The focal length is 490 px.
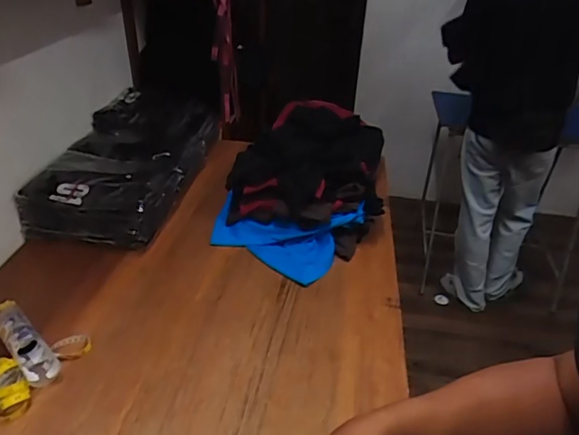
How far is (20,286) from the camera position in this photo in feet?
3.395

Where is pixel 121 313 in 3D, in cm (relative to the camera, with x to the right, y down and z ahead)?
(-34.6, 19.8, 101.9)

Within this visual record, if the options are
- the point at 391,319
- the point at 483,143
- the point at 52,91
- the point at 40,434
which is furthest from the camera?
the point at 483,143

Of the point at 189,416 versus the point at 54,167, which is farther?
the point at 54,167

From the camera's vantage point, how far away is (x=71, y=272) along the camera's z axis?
3.572ft

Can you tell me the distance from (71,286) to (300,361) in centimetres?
52.1

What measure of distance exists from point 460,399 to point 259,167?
907 millimetres

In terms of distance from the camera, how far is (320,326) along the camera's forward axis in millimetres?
1023

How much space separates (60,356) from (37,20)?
0.820 meters

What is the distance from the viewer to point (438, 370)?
199.1cm

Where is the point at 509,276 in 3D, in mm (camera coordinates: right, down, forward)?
(1073, 286, 2381)

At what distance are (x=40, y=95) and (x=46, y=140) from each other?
0.381ft

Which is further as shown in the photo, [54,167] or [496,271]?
[496,271]

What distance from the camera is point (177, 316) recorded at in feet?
3.404

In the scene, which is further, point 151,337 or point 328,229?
point 328,229

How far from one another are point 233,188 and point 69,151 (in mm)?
457

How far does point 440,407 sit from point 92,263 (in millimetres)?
950

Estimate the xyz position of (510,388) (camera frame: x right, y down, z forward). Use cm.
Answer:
(18.2, 14.1, 40.2)

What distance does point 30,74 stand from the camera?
1260 millimetres

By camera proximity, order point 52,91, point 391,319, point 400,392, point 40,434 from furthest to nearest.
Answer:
point 52,91, point 391,319, point 400,392, point 40,434

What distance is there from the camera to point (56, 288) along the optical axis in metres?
1.054

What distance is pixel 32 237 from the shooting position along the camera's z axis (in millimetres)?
1159

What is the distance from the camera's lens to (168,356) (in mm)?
933
